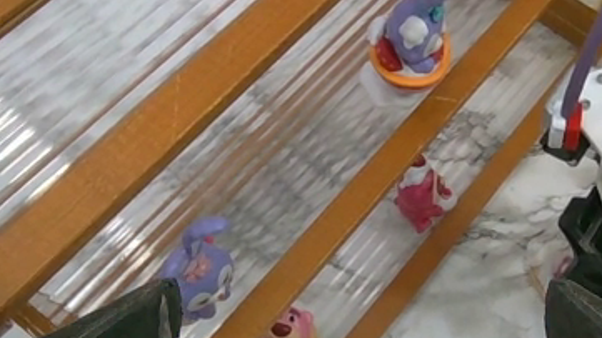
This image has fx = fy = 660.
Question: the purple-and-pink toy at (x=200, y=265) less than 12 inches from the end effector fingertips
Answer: Yes.

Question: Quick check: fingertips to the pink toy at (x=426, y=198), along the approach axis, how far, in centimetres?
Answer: 23.9 centimetres.

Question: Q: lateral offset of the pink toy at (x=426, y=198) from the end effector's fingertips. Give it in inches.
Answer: Right by 1.4 inches.

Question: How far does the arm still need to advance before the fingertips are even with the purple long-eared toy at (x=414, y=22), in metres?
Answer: 0.212 metres.

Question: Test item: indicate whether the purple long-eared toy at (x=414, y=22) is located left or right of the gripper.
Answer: Right.

